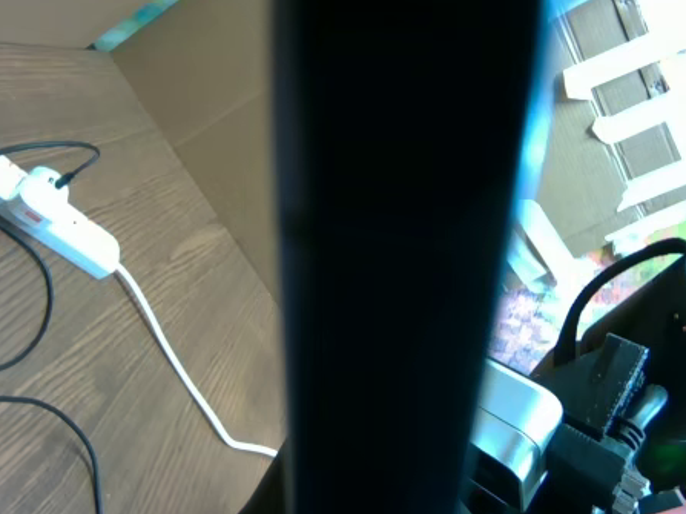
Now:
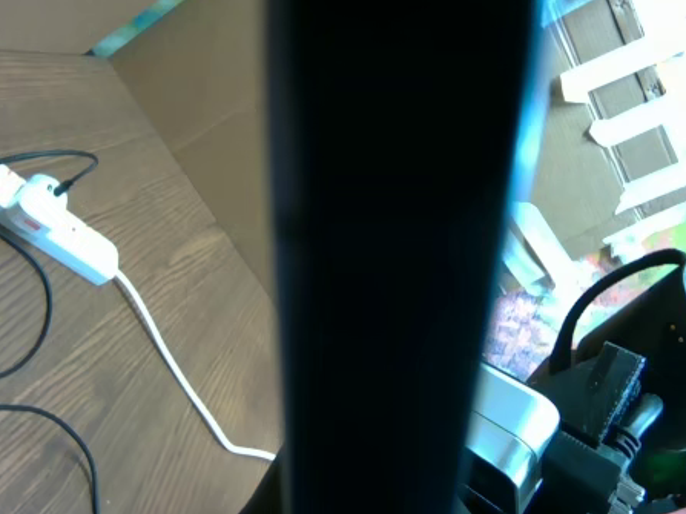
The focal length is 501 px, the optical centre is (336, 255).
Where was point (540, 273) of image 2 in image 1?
[542, 271]
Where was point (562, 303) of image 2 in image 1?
[563, 300]
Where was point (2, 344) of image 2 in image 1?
[2, 336]
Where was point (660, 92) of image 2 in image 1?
[664, 89]
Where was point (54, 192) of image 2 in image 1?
[55, 185]
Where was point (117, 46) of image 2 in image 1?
[119, 41]
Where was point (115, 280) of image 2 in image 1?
[116, 274]
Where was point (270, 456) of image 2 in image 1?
[272, 452]
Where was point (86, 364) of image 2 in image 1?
[87, 357]
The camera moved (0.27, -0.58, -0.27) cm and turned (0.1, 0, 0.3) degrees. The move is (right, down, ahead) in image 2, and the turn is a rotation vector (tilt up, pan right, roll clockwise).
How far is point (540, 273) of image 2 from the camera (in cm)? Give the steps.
Match in image 1: (542, 271)
Lens distortion: small
With the camera's turn undone = (542, 271) rotated by (-0.1, 0, -0.3) degrees = (542, 271)
Disparity in x = 542 - 540 = 2 px, too small to triangulate
Depth ≈ 102.9 cm
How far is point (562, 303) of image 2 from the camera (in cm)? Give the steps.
Match in image 1: (563, 300)
Lens distortion: small
With the camera's turn undone = (563, 300) rotated by (-0.1, 0, -0.3) degrees = (563, 300)
Disparity in y = 300 - 303 = -3 px, too small to triangulate
Depth ≈ 105.3 cm
